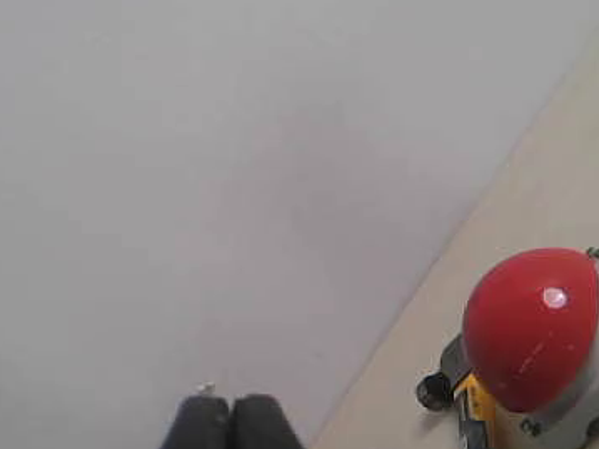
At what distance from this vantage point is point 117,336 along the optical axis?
28.79 inches

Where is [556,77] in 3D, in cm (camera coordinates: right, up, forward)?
(19.4, 11.1, 64.9)

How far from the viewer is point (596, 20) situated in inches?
24.78

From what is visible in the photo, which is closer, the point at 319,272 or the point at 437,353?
the point at 437,353

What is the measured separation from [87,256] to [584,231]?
1.279 ft

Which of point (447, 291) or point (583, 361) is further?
point (447, 291)

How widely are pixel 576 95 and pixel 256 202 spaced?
9.98 inches

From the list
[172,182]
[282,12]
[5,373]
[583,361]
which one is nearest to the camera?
[583,361]

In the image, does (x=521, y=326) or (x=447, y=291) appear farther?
(x=447, y=291)

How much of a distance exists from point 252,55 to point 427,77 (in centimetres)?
13.5

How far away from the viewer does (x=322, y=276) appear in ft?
2.36

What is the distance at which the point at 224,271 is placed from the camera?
70.9cm

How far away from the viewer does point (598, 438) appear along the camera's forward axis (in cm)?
43.8

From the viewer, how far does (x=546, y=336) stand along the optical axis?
1.374 ft

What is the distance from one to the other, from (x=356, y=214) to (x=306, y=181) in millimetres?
54

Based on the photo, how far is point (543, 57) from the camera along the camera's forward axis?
0.64 m

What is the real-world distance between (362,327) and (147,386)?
0.21 m

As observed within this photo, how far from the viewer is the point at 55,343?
729 millimetres

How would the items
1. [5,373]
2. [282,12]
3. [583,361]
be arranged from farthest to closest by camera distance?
[5,373] > [282,12] > [583,361]

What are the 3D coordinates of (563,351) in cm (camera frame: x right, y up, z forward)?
(12.8, -6.2, 41.6)

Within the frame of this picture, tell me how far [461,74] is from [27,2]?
0.33 m

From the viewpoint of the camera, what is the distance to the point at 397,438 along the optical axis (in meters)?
0.65

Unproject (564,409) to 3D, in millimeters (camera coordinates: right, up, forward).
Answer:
(133, -93, 431)
